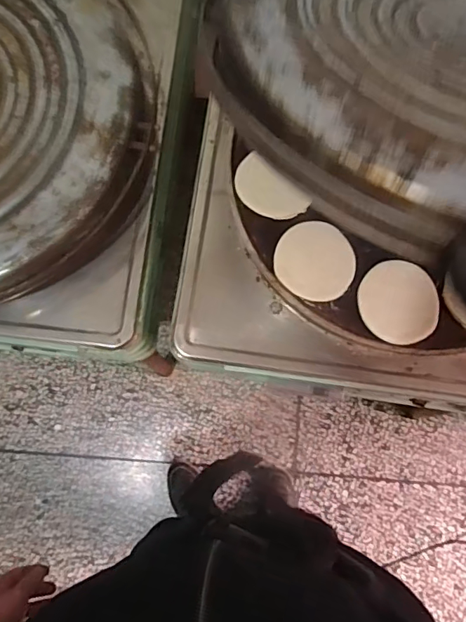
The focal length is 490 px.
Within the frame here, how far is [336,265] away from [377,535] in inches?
37.60

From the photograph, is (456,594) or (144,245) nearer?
(144,245)

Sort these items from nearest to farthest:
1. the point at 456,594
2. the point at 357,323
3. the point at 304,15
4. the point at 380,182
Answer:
the point at 380,182, the point at 304,15, the point at 357,323, the point at 456,594

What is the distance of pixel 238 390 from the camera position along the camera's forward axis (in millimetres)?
1397

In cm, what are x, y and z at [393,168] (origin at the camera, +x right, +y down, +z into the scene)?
(12.9, -11.4, 39.4)

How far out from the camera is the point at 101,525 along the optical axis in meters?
1.34

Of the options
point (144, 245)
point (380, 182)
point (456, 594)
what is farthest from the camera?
point (456, 594)

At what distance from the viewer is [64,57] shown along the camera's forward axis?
2.367 feet

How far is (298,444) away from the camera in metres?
1.35

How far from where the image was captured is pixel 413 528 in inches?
52.72

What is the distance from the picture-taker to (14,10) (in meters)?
0.73

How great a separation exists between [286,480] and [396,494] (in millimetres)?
311

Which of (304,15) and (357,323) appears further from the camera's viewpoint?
(357,323)

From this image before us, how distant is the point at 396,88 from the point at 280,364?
1.425 ft

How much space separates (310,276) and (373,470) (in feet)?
2.85

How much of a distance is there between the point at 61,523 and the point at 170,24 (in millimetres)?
1233

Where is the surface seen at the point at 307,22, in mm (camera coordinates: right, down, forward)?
(77, -301, 514)

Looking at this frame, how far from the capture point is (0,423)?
139.6cm

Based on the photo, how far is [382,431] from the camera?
54.41 inches

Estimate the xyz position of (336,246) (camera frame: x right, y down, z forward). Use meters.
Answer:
(0.151, -0.095, 0.715)

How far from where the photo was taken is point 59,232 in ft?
2.16

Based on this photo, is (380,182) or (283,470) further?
(283,470)

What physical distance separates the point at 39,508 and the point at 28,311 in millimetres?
793
